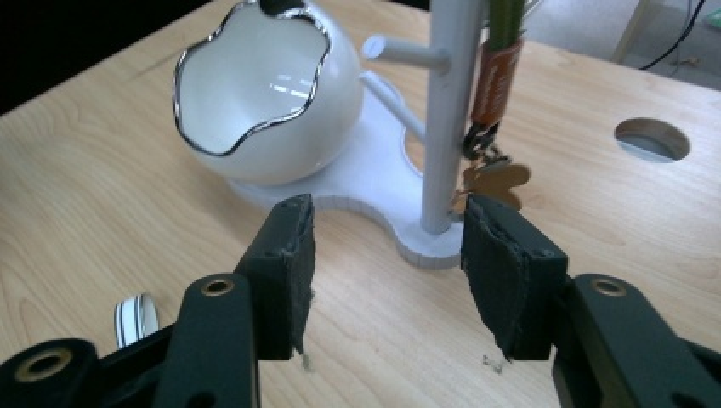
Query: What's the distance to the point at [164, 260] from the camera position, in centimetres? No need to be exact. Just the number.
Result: 27
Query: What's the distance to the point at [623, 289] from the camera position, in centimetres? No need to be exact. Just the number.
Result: 7
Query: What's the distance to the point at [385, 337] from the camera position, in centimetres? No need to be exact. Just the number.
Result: 22
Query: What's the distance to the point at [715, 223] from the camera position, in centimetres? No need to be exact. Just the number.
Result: 24
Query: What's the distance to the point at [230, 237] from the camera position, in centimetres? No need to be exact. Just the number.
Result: 27
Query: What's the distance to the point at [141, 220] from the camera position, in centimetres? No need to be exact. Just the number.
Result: 29
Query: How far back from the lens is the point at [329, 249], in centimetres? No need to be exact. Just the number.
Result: 26
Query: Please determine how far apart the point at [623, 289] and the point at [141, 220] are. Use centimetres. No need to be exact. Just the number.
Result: 32
